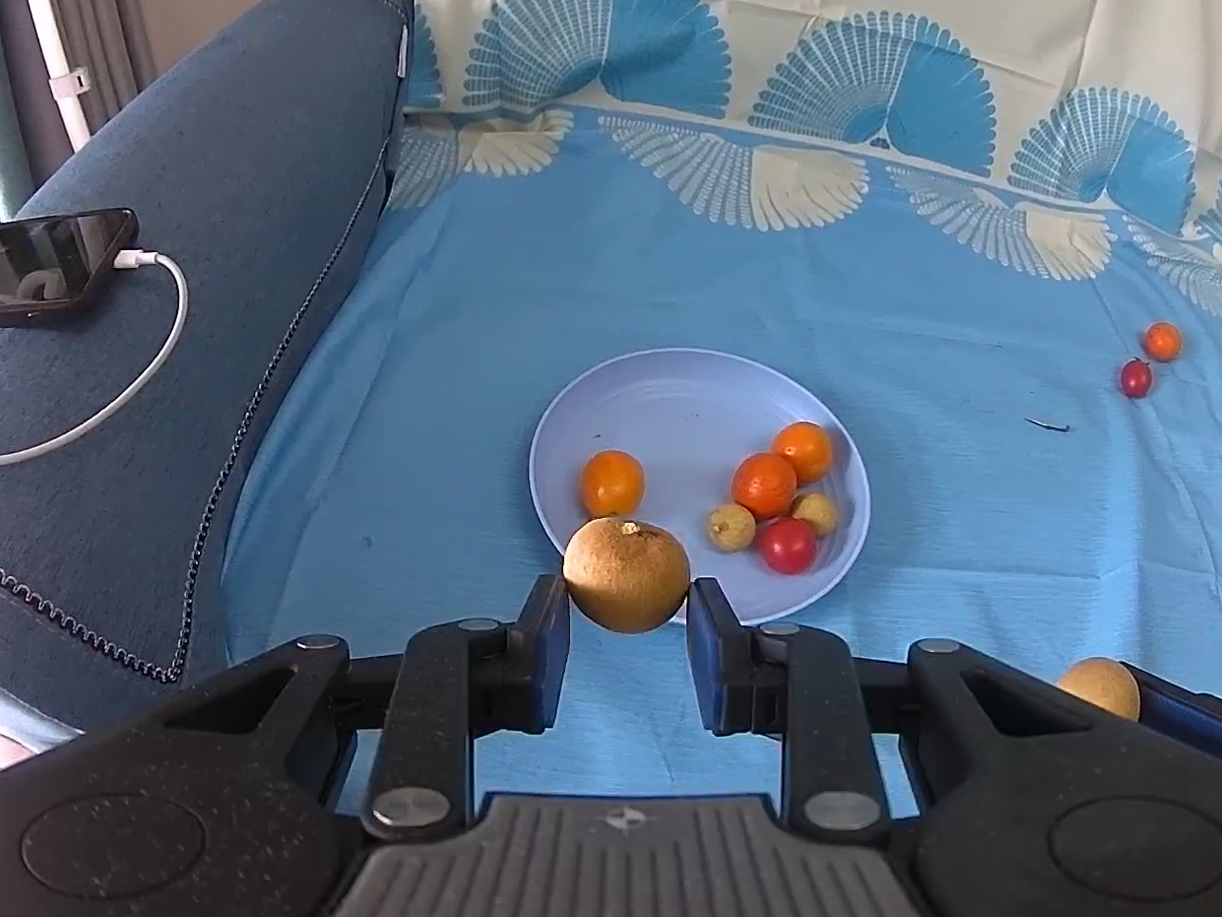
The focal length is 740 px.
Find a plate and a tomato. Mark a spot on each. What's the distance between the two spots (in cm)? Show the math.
Plate: pixel (641, 390), depth: about 46.8 cm
Tomato: pixel (788, 544), depth: about 38.5 cm
Offset in the image plane: about 11.6 cm
Depth offset = 46.8 - 38.5 = 8.3 cm
Total distance = sqrt(offset in the image plane^2 + depth offset^2) = sqrt(11.6^2 + 8.3^2) = 14.3 cm
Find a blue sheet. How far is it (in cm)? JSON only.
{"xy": [997, 509], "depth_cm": 43.8}
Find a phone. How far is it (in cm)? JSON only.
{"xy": [13, 271], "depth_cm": 26.3}
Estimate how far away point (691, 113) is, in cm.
68.0
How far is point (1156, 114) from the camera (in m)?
0.629
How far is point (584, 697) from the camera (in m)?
0.342
